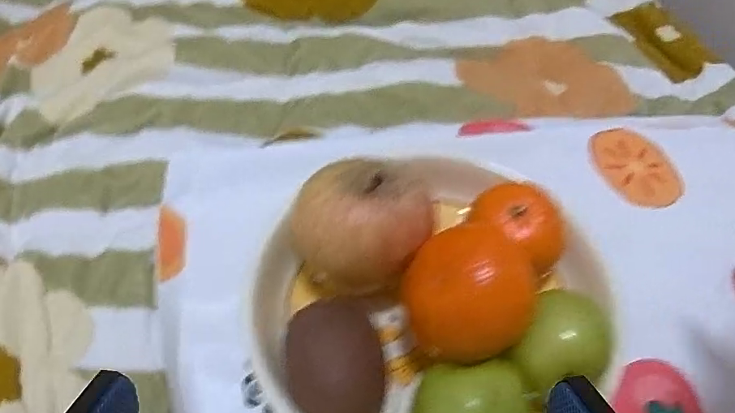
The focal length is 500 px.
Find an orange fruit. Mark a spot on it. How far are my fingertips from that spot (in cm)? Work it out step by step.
Where the fingertips would meet: pixel (341, 366), depth ≈ 13.1 cm
Orange fruit: pixel (470, 282), depth ≈ 20.4 cm
Ahead = object depth - fingertip depth = 20.4 - 13.1 = 7.3 cm
Right of the fingertips ≈ 5.4 cm
Down from the fingertips ≈ -1.5 cm
Straight-line distance = √(ahead² + right² + down²) = √(7.3² + 5.4² + (-1.5)²) = 9.2 cm
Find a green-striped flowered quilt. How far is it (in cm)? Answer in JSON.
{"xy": [11, 121], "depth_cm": 64.3}
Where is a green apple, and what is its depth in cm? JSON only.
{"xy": [470, 410], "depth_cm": 19.4}
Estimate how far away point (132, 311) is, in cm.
49.6
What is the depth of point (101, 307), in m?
0.496
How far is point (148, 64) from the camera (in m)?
0.690
